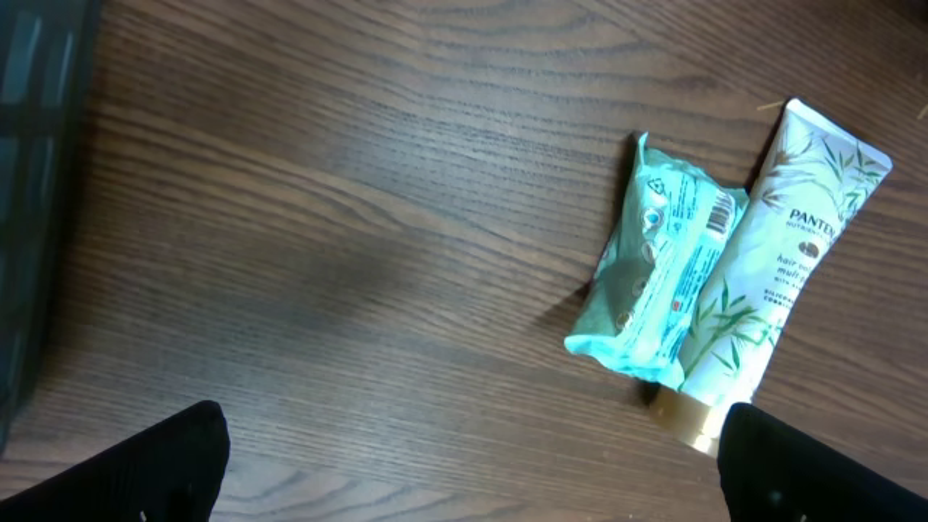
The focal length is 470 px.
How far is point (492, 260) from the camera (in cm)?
25.9
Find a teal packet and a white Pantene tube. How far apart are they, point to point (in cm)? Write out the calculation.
Teal packet: at (682, 212), depth ≈ 24.6 cm
White Pantene tube: at (822, 173), depth ≈ 27.4 cm
Offset across the image ≈ 10.0 cm
Depth offset = 27.4 - 24.6 = 2.8 cm
Total distance = sqrt(offset across the image^2 + depth offset^2) = sqrt(10.0^2 + 2.8^2) = 10.4 cm
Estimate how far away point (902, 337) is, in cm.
34.9
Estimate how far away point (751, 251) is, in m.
0.267
